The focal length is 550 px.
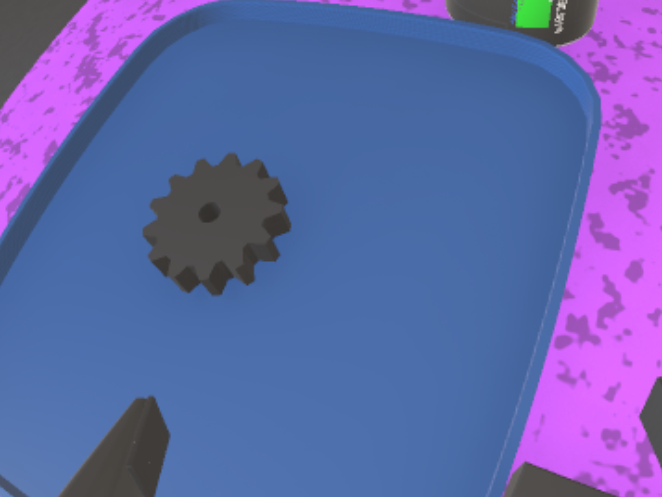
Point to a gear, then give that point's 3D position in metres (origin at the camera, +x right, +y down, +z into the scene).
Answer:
[223,236], at (-0.037, -0.004, 0.187)

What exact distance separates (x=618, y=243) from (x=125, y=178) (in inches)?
7.85

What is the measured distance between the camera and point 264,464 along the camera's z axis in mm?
157

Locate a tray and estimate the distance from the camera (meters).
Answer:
(332,342), 0.173 meters

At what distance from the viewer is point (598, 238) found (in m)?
0.177

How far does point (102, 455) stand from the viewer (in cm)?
9.3

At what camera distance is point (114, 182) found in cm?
23.0

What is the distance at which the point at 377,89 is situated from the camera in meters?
0.226

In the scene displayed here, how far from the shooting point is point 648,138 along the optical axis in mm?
195

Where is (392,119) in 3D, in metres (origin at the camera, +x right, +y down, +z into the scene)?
(0.024, -0.052, 0.216)

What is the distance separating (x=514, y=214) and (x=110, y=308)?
151 millimetres

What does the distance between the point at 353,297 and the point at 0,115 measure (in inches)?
10.04

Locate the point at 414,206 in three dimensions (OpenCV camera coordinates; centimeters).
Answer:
(2.9, -1.5, 19.3)

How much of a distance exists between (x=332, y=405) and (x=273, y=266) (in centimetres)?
5.5

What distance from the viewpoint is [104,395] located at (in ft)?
0.586

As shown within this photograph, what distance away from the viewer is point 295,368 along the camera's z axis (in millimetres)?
171
